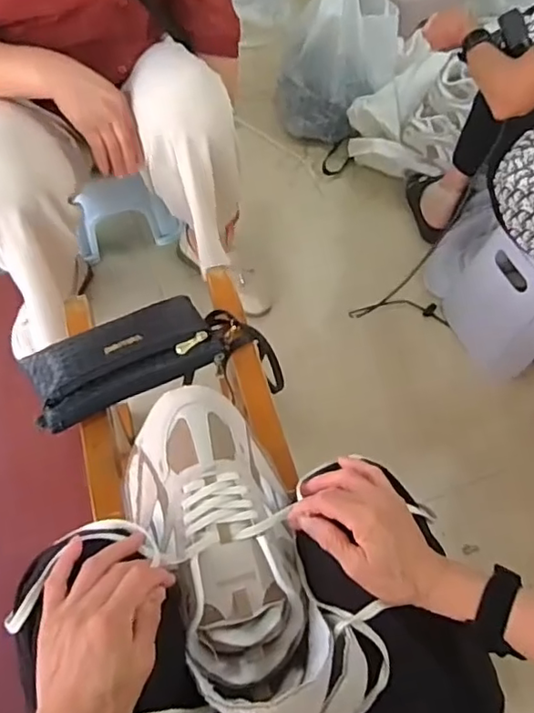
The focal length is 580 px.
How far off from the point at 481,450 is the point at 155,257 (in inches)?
29.88

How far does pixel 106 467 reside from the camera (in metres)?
0.630

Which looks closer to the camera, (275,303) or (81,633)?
(81,633)

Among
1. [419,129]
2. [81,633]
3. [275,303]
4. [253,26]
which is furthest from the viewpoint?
[253,26]

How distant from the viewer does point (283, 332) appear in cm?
113.7

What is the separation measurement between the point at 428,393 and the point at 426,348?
3.60 inches

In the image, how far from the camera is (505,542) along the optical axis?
0.900m

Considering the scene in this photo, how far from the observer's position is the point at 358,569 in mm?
462

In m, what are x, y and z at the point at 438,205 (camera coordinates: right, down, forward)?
(0.375, -0.329, 1.255)

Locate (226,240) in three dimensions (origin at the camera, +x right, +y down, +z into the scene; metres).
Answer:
(-0.078, -0.226, 1.127)

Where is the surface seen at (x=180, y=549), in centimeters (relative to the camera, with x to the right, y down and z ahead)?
(-7.5, 16.7, 50.1)

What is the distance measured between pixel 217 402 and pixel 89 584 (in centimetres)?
20.9

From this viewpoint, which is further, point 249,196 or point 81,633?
point 249,196

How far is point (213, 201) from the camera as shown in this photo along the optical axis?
0.858 metres

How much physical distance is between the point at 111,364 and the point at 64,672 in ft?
1.057

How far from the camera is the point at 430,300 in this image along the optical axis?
117.0 cm

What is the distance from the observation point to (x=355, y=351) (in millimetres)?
1122

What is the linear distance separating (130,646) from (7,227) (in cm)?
55.5

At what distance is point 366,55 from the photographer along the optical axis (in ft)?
4.960

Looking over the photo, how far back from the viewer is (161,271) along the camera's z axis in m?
1.223

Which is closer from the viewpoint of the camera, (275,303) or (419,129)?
(275,303)

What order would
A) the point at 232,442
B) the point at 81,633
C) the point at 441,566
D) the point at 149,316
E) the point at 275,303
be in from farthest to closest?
the point at 275,303 > the point at 149,316 > the point at 232,442 > the point at 441,566 > the point at 81,633

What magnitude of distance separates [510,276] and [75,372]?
747 millimetres
